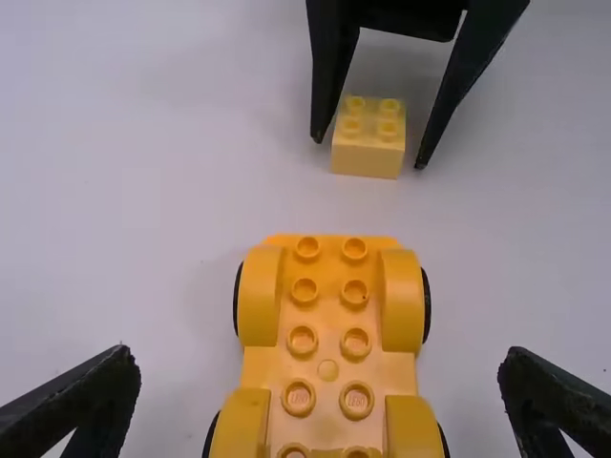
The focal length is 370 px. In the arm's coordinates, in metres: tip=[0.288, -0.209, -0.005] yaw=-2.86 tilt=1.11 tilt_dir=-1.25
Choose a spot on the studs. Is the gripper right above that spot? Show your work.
Studs: at (302, 341)
Spot straight below the gripper: (319, 383)
Error right in the image ≈ -0.005 m
Error up in the image ≈ 0.013 m
Image right, in the arm's axes = (cos(yaw), sin(yaw)) = (cos(-2.86), sin(-2.86)) = (-0.961, -0.278)
Image up, in the arm's axes = (-sin(yaw), cos(yaw)) = (0.278, -0.961)
Move = error right × image right + error up × image up = -0.005 × (-0.961, -0.278) + 0.013 × (0.278, -0.961) = (0.008, -0.011) m
Target = tip + move = (0.288, -0.209) + (0.008, -0.011) = (0.296, -0.220) m
Distance to move = √(0.008² + (-0.011)²) = 0.014 m
Lined up (within 0.02 m)? 0.014 < 0.02, so yes
